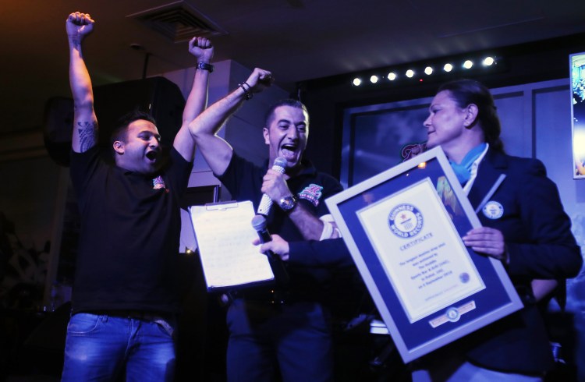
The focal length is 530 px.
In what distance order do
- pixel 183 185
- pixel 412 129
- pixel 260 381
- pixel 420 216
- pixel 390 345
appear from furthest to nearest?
pixel 412 129, pixel 390 345, pixel 183 185, pixel 260 381, pixel 420 216

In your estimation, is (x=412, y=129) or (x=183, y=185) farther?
(x=412, y=129)

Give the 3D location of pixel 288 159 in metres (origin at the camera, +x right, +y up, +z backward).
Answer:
(-0.02, 0.14, -2.27)

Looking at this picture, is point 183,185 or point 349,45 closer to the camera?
point 183,185

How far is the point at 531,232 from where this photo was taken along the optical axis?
1438 millimetres

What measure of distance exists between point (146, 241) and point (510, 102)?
3484 mm

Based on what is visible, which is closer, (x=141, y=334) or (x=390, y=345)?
(x=141, y=334)

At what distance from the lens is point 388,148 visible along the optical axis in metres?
4.99

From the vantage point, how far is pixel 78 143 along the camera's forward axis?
7.70 ft

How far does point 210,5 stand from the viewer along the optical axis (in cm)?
393

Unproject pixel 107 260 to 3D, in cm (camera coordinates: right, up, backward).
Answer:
(-75, -28, -215)

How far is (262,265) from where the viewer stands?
73.2 inches

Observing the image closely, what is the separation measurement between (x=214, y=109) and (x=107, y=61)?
3240 millimetres

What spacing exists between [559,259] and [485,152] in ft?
1.23

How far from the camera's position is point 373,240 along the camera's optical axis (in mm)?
1397

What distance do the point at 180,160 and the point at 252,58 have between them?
252 centimetres

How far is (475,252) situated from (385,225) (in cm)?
23

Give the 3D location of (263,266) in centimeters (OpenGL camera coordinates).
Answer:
(-10, -26, -186)

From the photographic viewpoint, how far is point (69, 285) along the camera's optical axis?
19.1 ft

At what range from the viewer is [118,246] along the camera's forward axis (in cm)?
217

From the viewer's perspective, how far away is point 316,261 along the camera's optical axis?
5.38 feet

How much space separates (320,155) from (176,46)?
165cm

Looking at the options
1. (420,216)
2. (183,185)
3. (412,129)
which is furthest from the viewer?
(412,129)
